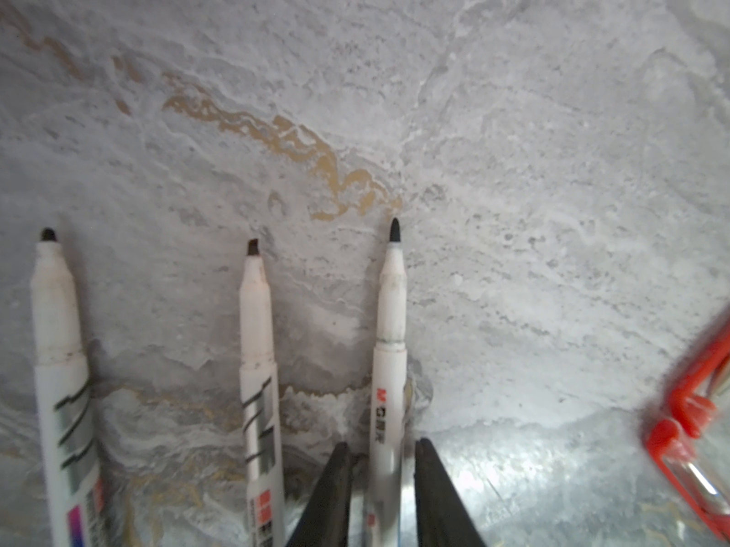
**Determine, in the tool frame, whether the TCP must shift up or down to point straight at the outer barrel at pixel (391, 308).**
up

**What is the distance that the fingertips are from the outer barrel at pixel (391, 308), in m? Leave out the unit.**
0.044

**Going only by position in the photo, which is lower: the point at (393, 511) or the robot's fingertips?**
the point at (393, 511)

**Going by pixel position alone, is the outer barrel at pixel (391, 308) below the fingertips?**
no

